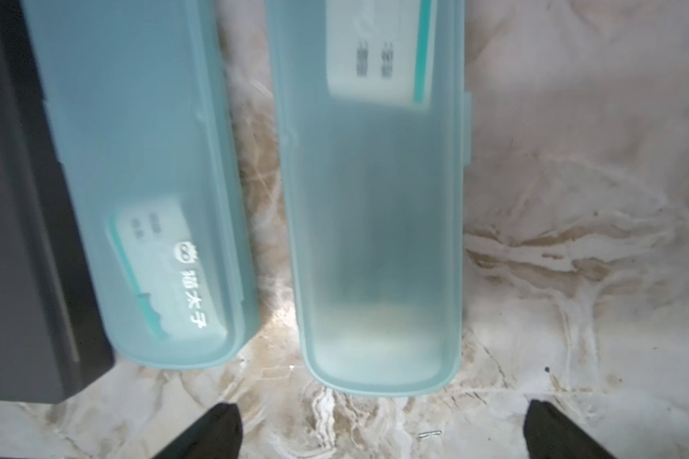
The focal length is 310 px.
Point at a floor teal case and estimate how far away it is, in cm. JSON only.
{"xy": [123, 31], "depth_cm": 12.2}
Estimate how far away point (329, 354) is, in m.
0.14
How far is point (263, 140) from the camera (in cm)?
14.4
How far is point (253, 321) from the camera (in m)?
0.16
